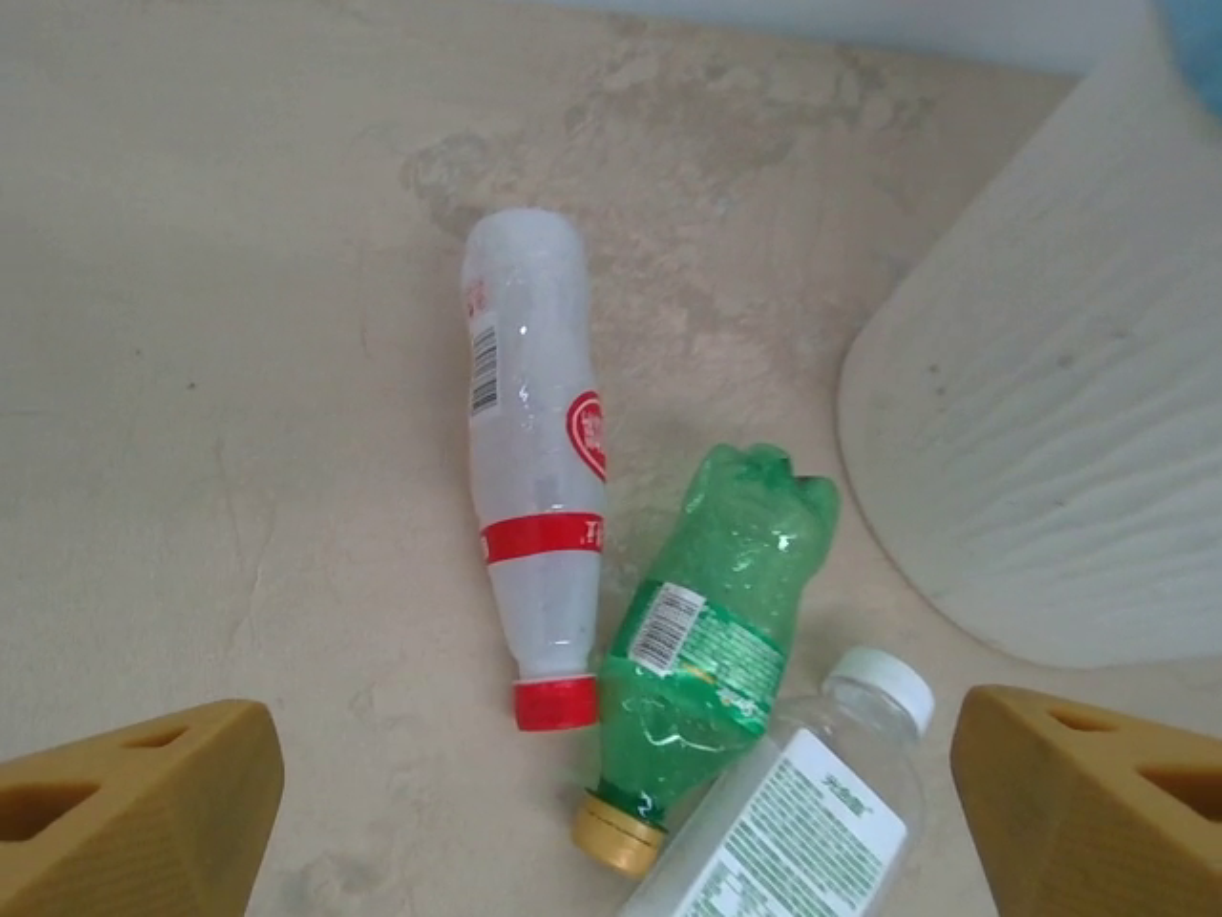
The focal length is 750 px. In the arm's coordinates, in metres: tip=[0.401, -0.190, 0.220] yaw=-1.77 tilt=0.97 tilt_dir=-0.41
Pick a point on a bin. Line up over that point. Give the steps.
Bin: at (1032, 423)
Going straight down, the gripper lands at: (442, 800)
Offset right in the image ≈ 0.180 m
Offset up in the image ≈ 0.119 m
Image right, in the arm's axes = (cos(yaw), sin(yaw)) = (cos(-1.77), sin(-1.77)) = (-0.198, -0.980)
Image up, in the arm's axes = (-sin(yaw), cos(yaw)) = (0.980, -0.198)
Move = offset right × image right + offset up × image up = 0.180 × (-0.198, -0.980) + 0.119 × (0.980, -0.198) = (0.081, -0.200) m
Target = tip + move = (0.401, -0.190) + (0.081, -0.200) = (0.482, -0.390) m
Distance to move = √(0.081² + (-0.200)²) = 0.216 m
Lined up already (within 0.02 m)? 0.216 ≥ 0.02, so no
